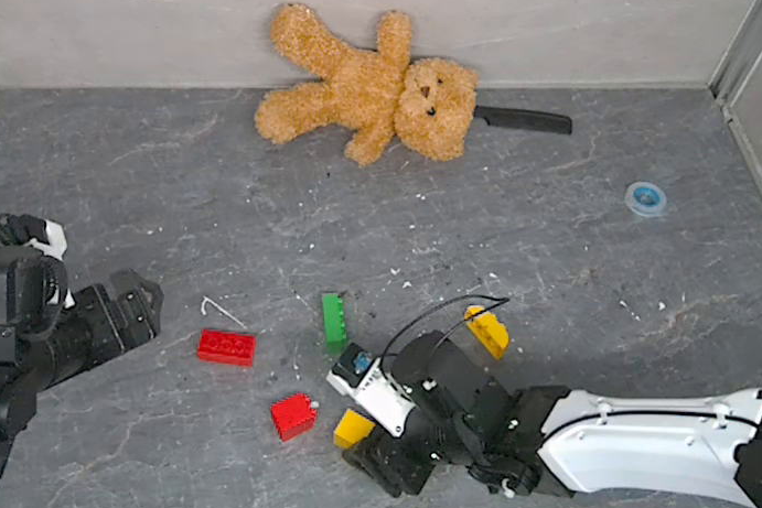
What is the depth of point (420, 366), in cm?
69.8
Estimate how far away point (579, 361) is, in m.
0.961
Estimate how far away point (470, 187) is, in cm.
111.7
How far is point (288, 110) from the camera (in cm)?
110.8
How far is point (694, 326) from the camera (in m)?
0.986
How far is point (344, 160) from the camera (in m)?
1.138
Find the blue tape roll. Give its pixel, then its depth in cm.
(645, 200), 110.3 cm
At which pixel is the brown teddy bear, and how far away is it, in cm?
(382, 94), 113.4 cm
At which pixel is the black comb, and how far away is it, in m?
(530, 120), 1.196 m
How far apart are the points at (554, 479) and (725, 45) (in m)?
0.846
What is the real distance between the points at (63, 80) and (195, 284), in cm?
43.7
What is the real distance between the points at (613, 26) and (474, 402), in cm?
71.3
